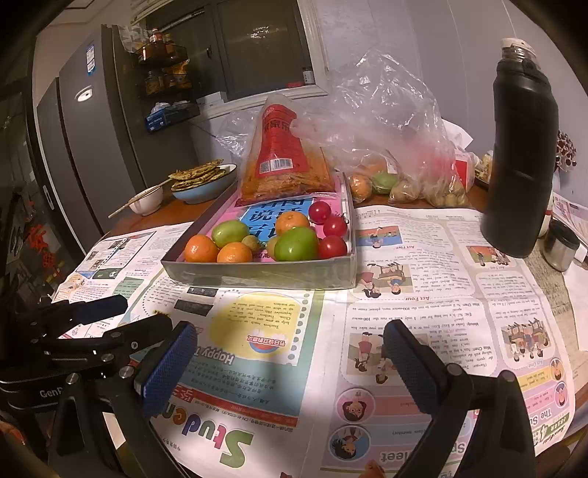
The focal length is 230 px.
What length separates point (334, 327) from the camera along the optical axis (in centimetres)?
18.6

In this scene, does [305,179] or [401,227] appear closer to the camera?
[401,227]

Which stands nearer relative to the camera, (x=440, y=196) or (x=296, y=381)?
(x=296, y=381)

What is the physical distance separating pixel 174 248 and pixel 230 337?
0.153 m

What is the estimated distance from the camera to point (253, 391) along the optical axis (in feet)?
0.488

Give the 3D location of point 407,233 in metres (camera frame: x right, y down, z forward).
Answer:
(0.151, -0.031, 0.268)

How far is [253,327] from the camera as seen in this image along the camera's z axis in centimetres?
20.0

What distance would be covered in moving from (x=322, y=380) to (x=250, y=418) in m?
0.061

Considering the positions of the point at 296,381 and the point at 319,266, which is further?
the point at 319,266

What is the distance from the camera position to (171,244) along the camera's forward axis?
0.363 meters

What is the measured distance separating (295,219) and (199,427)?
0.234 m

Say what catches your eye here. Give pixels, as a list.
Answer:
- black flask (520, 154)
- small metal cup (560, 245)

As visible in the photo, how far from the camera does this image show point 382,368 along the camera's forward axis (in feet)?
0.480

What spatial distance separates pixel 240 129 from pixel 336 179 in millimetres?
323

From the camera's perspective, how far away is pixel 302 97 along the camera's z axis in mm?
1094

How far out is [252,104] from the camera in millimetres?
1139

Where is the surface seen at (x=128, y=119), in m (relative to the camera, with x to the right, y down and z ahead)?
(-0.755, -0.638, 0.690)

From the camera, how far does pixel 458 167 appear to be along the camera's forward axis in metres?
0.325
